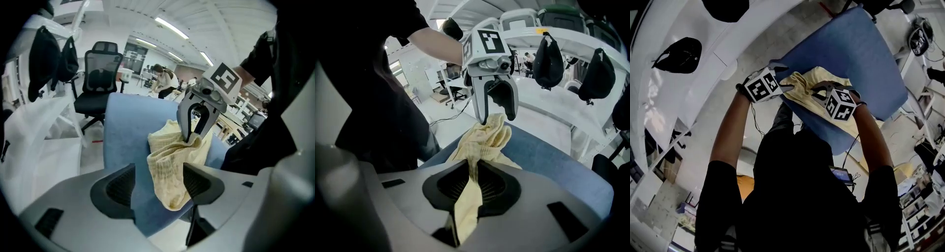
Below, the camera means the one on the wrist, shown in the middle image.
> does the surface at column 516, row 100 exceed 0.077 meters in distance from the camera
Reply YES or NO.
YES
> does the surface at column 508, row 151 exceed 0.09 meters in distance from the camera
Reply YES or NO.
YES
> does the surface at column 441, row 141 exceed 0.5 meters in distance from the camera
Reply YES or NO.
YES
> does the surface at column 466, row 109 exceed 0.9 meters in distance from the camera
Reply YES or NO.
YES
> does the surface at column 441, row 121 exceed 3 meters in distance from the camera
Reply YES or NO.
NO
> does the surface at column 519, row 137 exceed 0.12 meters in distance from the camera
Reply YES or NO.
YES
